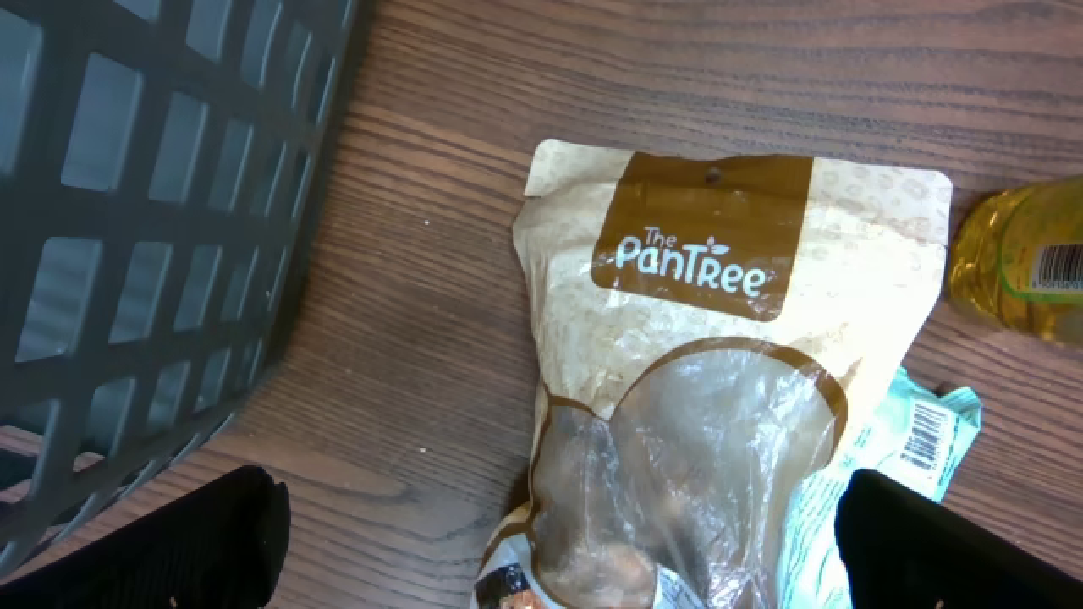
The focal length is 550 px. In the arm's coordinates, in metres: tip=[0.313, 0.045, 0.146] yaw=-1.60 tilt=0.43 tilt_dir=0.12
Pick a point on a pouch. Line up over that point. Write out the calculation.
Pouch: at (711, 339)
Going straight down, the gripper lands at: (561, 386)
Gap right in the image: about 0.054 m
Gap up in the image: about 0.020 m
Image right, in the arm's axes = (cos(yaw), sin(yaw)) = (cos(-1.60), sin(-1.60)) = (-0.029, -1.000)
Image up, in the arm's axes = (-sin(yaw), cos(yaw)) = (1.000, -0.029)
Move = gap right * image right + gap up * image up = 0.054 * (-0.029, -1.000) + 0.020 * (1.000, -0.029) = (0.018, -0.055) m
Target = tip + move = (0.313, 0.045) + (0.018, -0.055) = (0.331, -0.010) m
Distance to move = sqrt(0.018^2 + (-0.055)^2) = 0.058 m
Lined up before moving (within 0.02 m)? 0.058 >= 0.02, so no
